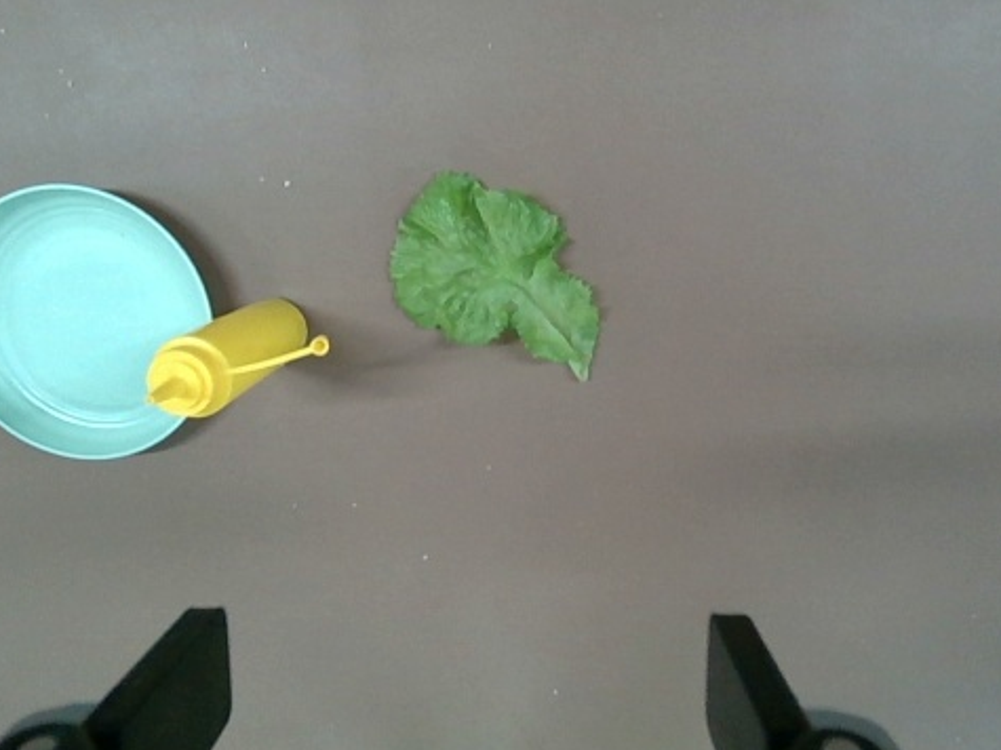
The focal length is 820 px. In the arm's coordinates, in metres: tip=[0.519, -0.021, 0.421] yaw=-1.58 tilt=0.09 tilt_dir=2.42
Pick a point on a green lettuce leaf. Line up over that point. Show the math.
Green lettuce leaf: pixel (475, 270)
Where the gripper would land: (542, 315)
Offset right in the picture ≈ -0.046 m
Offset up in the picture ≈ 0.031 m
Picture right, in the arm's axes = (cos(yaw), sin(yaw)) = (cos(-1.58), sin(-1.58)) = (-0.009, -1.000)
Picture up, in the arm's axes = (-sin(yaw), cos(yaw)) = (1.000, -0.009)
Move = offset right · picture right + offset up · picture up = -0.046 · (-0.009, -1.000) + 0.031 · (1.000, -0.009) = (0.031, 0.046) m
Goal = tip + move = (0.519, -0.021) + (0.031, 0.046) = (0.550, 0.025) m
Length of the move = √(0.031² + 0.046²) = 0.055 m
Lined up before moving (within 0.02 m)? 0.055 ≥ 0.02, so no
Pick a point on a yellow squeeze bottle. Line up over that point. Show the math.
Yellow squeeze bottle: pixel (203, 369)
Where the gripper would land: (542, 315)
Offset right in the picture ≈ -0.180 m
Offset up in the picture ≈ -0.008 m
Picture right, in the arm's axes = (cos(yaw), sin(yaw)) = (cos(-1.58), sin(-1.58)) = (-0.009, -1.000)
Picture up, in the arm's axes = (-sin(yaw), cos(yaw)) = (1.000, -0.009)
Move = offset right · picture right + offset up · picture up = -0.180 · (-0.009, -1.000) + (-0.008) · (1.000, -0.009) = (-0.006, 0.180) m
Goal = tip + move = (0.519, -0.021) + (-0.006, 0.180) = (0.513, 0.159) m
Length of the move = √((-0.006)² + 0.180²) = 0.180 m
Lined up before moving (within 0.02 m)? 0.180 ≥ 0.02, so no
